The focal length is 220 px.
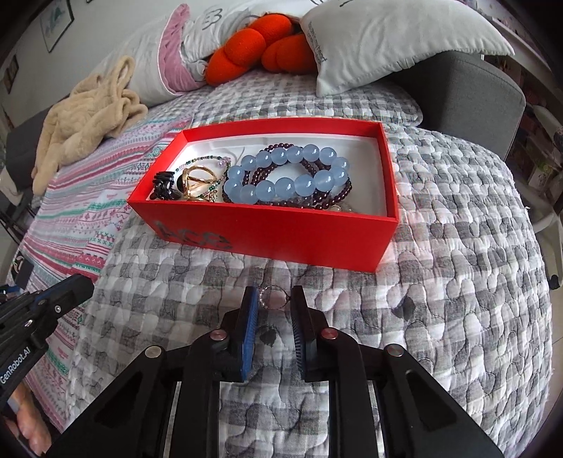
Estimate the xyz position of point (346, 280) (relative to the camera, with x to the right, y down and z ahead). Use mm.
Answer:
(46, 27, 132)

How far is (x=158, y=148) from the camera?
0.36 metres

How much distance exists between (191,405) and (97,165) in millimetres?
733

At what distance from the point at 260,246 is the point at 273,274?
2.2 centimetres

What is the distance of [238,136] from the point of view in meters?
0.17

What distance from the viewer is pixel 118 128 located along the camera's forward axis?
0.50 metres

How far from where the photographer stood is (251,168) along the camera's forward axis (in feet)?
0.47

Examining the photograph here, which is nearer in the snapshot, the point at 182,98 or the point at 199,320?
the point at 199,320

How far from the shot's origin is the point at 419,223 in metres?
0.14

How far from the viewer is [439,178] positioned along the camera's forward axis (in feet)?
0.52

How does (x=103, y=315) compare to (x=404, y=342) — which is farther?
(x=103, y=315)

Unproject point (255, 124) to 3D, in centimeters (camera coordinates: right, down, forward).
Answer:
(-1.6, -9.2, 15.9)

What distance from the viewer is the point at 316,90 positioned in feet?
1.05

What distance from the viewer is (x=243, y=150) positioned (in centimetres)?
17.0

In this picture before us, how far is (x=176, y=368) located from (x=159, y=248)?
0.14m

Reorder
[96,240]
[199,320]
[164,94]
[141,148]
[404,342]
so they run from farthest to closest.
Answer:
[164,94], [141,148], [96,240], [199,320], [404,342]

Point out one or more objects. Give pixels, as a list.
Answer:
- thin ring [274,297]

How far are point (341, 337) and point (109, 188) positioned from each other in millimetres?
486
